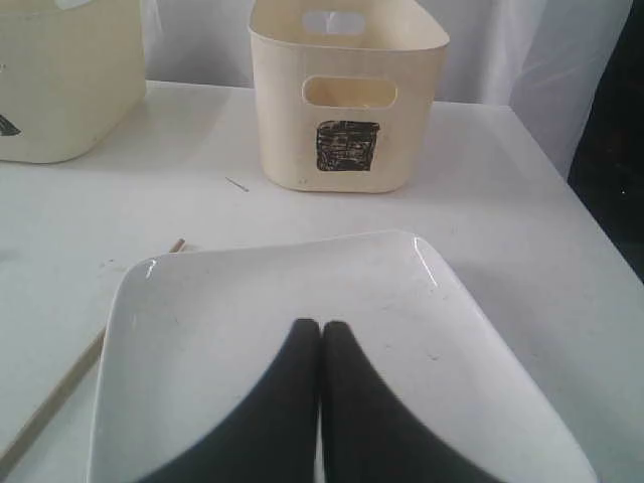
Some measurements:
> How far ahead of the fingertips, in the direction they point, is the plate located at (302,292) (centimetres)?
23.3 cm
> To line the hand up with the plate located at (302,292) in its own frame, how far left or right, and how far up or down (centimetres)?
1.1 cm to the left, 11.1 cm down
